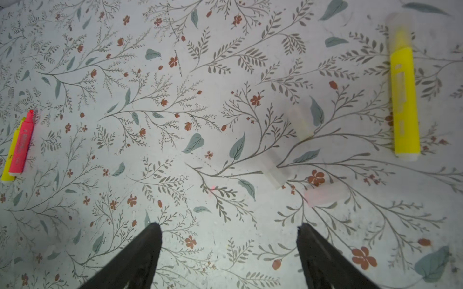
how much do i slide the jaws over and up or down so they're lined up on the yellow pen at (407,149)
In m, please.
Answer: Right 0.158 meters and up 0.017 meters.
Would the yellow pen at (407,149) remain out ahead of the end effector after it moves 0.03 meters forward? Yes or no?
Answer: Yes.
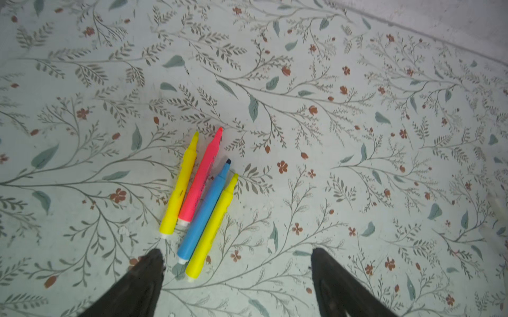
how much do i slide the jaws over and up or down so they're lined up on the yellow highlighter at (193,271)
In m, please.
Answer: Left 0.048 meters and down 0.102 meters.
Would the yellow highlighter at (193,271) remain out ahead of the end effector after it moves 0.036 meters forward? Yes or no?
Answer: Yes.
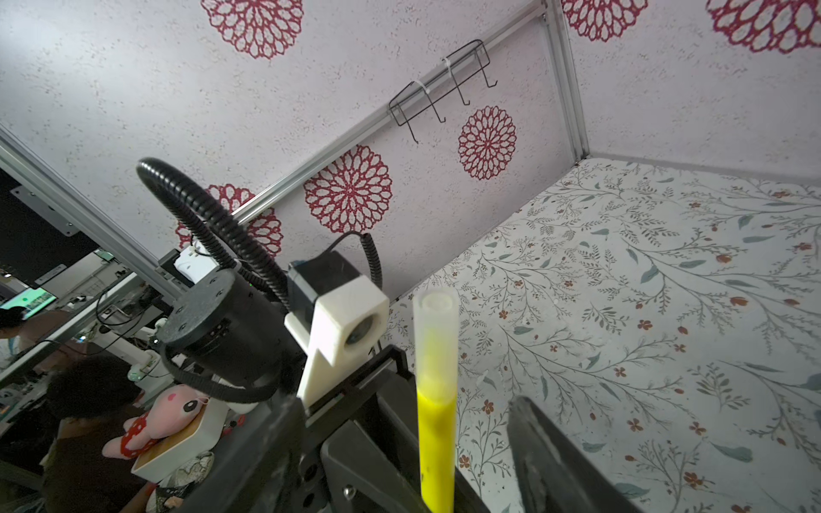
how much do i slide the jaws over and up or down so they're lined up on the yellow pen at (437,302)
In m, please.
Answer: Right 0.011 meters and up 0.031 meters.
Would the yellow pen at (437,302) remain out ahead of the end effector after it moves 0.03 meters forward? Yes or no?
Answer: No.
